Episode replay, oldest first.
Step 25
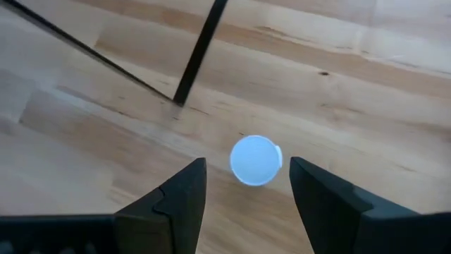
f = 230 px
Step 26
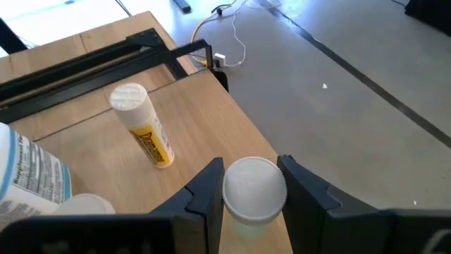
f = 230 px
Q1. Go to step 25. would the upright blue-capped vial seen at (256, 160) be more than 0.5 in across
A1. yes

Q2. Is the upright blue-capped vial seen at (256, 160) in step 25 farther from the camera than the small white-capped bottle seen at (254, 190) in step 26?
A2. yes

